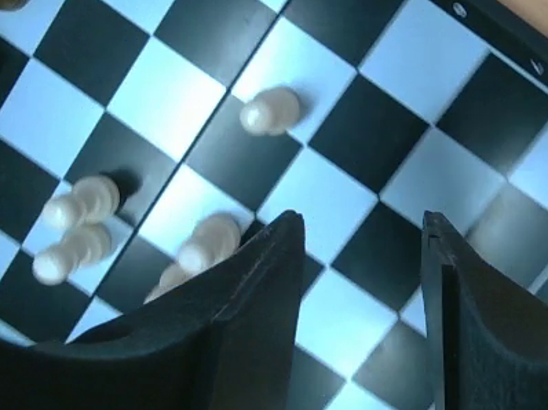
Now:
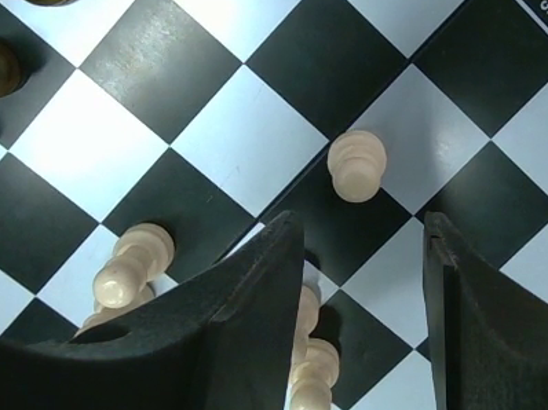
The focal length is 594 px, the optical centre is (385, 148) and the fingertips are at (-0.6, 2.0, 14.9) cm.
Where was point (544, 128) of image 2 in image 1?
[400, 54]
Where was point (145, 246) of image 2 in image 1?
[89, 189]
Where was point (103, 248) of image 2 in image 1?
[67, 200]
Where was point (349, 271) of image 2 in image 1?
[259, 200]
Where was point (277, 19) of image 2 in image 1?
out of view
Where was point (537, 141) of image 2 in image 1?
[396, 66]
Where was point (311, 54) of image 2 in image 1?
[202, 21]
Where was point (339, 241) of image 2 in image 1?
[248, 175]
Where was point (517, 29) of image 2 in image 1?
out of view
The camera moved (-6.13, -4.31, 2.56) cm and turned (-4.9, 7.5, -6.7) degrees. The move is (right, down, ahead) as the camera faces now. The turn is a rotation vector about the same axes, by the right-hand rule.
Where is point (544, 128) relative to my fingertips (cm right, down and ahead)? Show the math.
Same point in image 1: (400, 54)
Lens distortion: small
With the camera's turn undone = (400, 54) rotated by (4.9, -7.5, 6.7) degrees = (336, -2)
Disparity in x = 336 − 544 = -208 px
Pixels from centre = 336 − 385 = -49 px
Depth = (focal length × move right − pixels from centre × move ahead) / disparity = (594 × (-6.13) − (-49) × 2.56) / (-208) = (-3641.22 − (-125.44)) / (-208) = -3515.78 / (-208) = 16.9 cm
Right of the camera = (x − centre x) × depth / focal length = (544 − 385) × 16.9 / 594 = 4.5 cm
Down from the camera = (y − centre y) × depth / focal length = (128 − 148) × 16.9 / 594 = -0.6 cm
From the fingertips = (right, down, depth) − fingertips = (4.5, -0.6, 16.9) − (-0.6, 2.0, 14.9) = (5.1, -2.6, 2.0) cm
Would the fingertips close on that exact spot? no
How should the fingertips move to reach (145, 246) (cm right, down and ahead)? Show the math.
Same point in image 1: (89, 189)
Lens distortion: small
With the camera's turn undone = (89, 189) rotated by (4.9, -7.5, 6.7) degrees = (-15, 97)
Disparity in x = -15 − 145 = -160 px
Pixels from centre = -15 − 385 = -400 px
Depth = (focal length × move right − pixels from centre × move ahead) / disparity = (594 × (-6.13) − (-400) × 2.56) / (-160) = (-3641.22 − (-1024)) / (-160) = -2617.22 / (-160) = 16.4 cm
Right of the camera = (x − centre x) × depth / focal length = (145 − 385) × 16.4 / 594 = -6.6 cm
Down from the camera = (y − centre y) × depth / focal length = (246 − 148) × 16.4 / 594 = 2.7 cm
From the fingertips = (right, down, depth) − fingertips = (-6.6, 2.7, 16.4) − (-0.6, 2.0, 14.9) = (-6.0, 0.7, 1.5) cm
Would the fingertips close on that exact spot? no
